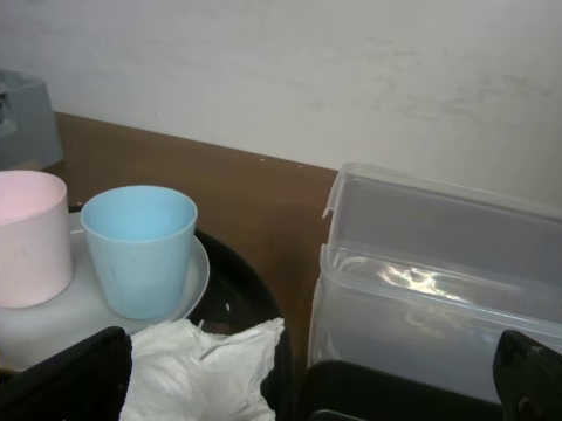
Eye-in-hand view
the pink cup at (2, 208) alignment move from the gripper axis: left: 0.234 m / down: 0.046 m
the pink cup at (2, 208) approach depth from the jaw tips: 0.185 m
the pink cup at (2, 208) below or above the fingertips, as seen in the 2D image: above
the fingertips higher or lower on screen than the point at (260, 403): higher
